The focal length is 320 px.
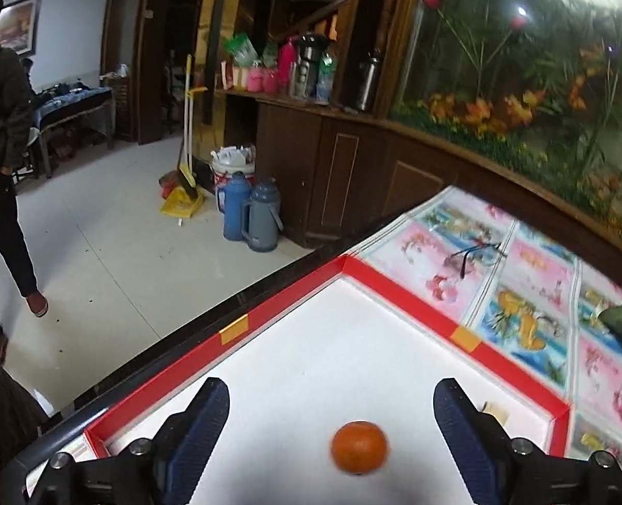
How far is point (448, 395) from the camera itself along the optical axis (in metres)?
0.092

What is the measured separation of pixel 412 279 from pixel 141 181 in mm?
2441

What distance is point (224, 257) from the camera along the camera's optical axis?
1545 mm

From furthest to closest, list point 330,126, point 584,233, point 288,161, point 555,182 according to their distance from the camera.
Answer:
point 288,161 > point 330,126 > point 555,182 > point 584,233

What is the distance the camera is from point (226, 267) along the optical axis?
1.493 metres

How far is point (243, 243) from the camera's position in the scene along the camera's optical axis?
1.661m

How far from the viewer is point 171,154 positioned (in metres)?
2.734

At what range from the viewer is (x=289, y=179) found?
1.538 m

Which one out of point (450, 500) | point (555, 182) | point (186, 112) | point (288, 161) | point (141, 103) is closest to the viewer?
point (450, 500)

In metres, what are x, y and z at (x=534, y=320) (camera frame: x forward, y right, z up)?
(0.309, 0.271, -0.074)

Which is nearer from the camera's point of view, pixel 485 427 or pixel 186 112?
pixel 485 427

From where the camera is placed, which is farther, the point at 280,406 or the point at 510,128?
the point at 510,128

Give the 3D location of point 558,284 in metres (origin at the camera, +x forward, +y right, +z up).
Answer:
(0.383, 0.383, -0.035)

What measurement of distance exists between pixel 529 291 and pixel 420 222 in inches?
7.28

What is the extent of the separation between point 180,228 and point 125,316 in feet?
2.252

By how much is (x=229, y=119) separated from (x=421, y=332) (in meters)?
1.881

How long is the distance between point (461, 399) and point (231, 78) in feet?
6.223

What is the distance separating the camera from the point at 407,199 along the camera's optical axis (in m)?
1.348

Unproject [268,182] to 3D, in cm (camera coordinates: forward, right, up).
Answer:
(150.8, -20.5, 34.0)

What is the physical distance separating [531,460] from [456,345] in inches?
7.93

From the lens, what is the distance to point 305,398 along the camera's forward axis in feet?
0.636

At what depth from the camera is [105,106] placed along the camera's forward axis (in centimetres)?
265.5
